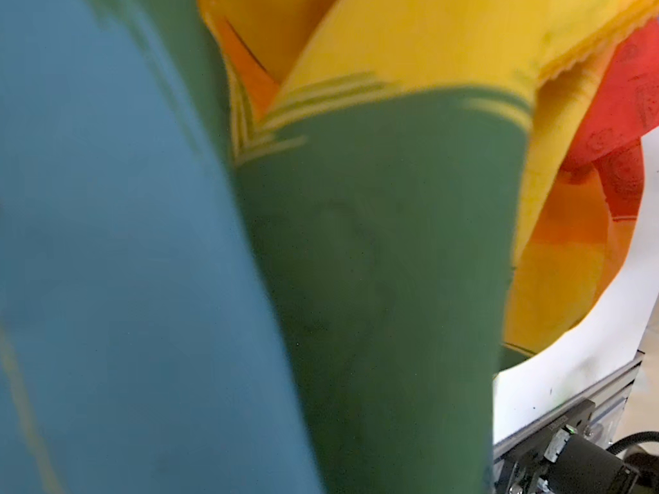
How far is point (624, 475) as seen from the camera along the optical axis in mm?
411

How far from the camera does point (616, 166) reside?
0.237m

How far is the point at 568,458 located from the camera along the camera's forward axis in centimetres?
42.9

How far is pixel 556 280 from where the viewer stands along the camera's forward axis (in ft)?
0.731

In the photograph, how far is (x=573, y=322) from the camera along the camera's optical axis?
22.0 cm

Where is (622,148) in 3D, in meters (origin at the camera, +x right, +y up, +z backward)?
(0.150, 0.046, -0.230)

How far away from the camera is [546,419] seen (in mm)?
441

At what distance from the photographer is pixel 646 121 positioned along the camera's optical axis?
212mm

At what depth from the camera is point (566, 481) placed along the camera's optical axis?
42.2 cm

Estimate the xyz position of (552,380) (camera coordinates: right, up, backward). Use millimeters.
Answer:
(216, -123, -422)

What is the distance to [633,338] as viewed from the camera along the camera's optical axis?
22.77 inches
